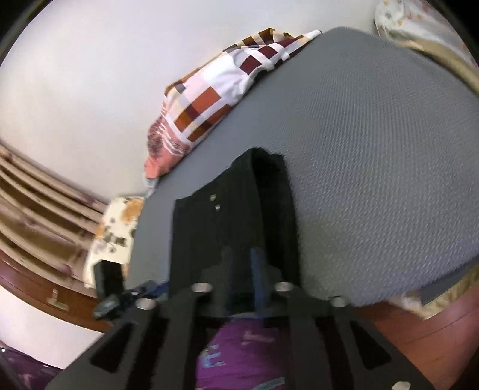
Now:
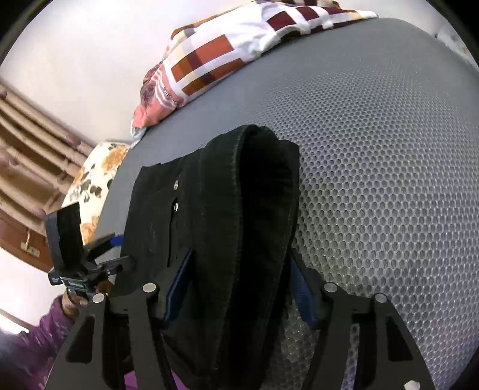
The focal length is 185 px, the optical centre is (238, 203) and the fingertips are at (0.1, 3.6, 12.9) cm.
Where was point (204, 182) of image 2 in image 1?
[235, 189]
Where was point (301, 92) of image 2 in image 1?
[279, 122]
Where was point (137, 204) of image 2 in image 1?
[179, 223]
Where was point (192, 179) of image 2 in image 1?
[228, 188]
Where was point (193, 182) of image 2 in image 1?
[228, 191]
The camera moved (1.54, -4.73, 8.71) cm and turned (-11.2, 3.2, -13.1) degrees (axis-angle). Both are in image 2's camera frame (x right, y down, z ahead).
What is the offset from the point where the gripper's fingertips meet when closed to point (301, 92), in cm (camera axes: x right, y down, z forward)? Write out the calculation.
In image 1: (279, 122)
Lens distortion: too large to triangulate
Depth by eye ≈ 18.7 cm
Right of the camera ≈ 7.7 cm
Down from the camera ≈ -13.5 cm
From the fingertips = (right, down, depth) - fingertips = (7.7, -13.5, 18.7) - (0.1, 3.6, 12.9) = (7.6, -17.1, 5.8) cm
Would closing now pinch that exact spot? no
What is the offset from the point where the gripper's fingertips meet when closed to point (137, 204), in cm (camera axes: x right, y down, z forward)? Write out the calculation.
In image 1: (179, 223)
Lens distortion: too large to triangulate
Depth by eye ≈ 22.9 cm
Right of the camera ≈ -13.9 cm
Down from the camera ≈ 0.2 cm
From the fingertips = (right, down, depth) - fingertips = (-13.9, 0.2, 22.9) - (0.1, 3.6, 12.9) = (-14.0, -3.4, 10.0) cm
Would closing now pinch that exact spot? no
